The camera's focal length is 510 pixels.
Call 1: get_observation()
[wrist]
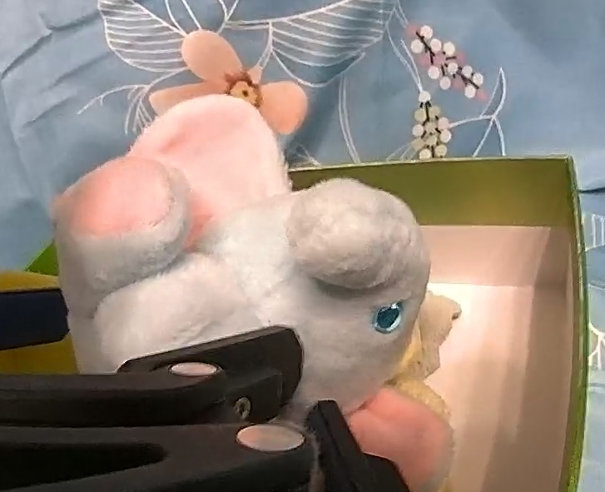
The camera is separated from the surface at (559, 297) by 22 cm.
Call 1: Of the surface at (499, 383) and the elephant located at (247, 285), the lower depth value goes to the elephant located at (247, 285).
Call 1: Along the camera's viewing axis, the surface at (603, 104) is 29 cm out.
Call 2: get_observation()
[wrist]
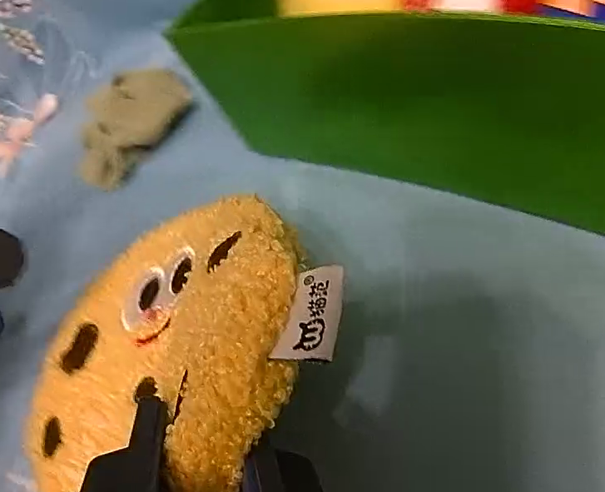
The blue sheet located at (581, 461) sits 10 cm from the camera.
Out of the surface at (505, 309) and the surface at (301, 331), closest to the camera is the surface at (301, 331).
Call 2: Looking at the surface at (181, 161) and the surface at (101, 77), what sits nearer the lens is the surface at (181, 161).
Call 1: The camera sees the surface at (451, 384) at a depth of 21 cm.
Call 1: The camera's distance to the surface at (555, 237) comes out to 21 cm.
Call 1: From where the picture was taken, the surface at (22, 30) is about 27 cm away.
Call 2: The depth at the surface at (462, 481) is 11 cm.
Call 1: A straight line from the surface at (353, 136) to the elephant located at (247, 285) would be 20 cm long.
